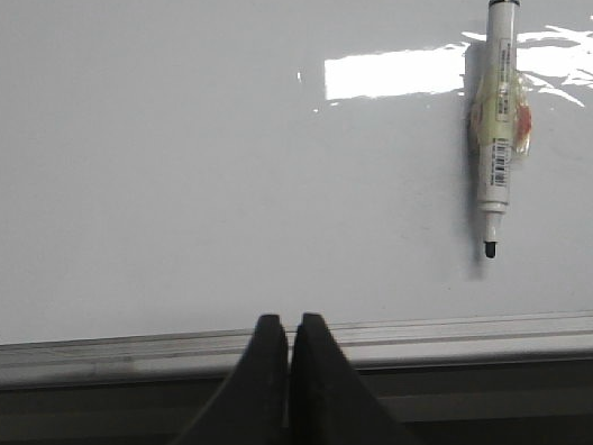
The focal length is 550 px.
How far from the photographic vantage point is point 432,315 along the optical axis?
275 millimetres

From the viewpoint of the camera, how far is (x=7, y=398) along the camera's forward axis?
26.5 centimetres

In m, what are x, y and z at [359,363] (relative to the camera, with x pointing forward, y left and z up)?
(0.265, -0.030, -0.066)

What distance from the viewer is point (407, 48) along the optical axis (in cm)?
30.8

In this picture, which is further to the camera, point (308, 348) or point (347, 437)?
point (308, 348)

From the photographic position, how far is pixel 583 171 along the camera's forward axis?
0.291 meters

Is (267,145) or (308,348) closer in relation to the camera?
(308,348)

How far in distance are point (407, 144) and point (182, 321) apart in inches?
5.83

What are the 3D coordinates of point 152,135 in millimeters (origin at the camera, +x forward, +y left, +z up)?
(299, 79, 47)

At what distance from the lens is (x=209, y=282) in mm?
281

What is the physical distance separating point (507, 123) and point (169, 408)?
21.2 centimetres

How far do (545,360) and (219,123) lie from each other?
20.1cm

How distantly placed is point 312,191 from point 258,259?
0.045 m

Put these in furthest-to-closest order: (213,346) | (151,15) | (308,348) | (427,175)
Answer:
1. (151,15)
2. (427,175)
3. (213,346)
4. (308,348)

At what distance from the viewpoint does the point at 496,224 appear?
0.875 ft

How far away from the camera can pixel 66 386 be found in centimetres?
26.4

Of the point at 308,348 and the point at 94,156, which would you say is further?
the point at 94,156

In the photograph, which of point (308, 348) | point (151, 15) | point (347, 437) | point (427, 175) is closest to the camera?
point (347, 437)

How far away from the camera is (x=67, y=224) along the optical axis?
28.9 cm

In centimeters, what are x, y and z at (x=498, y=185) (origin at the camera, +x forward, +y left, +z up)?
(26.5, -9.6, 1.8)

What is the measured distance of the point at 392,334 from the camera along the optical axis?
0.270 m

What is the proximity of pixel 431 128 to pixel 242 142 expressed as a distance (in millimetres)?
102

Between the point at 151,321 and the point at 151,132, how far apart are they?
10.1 cm
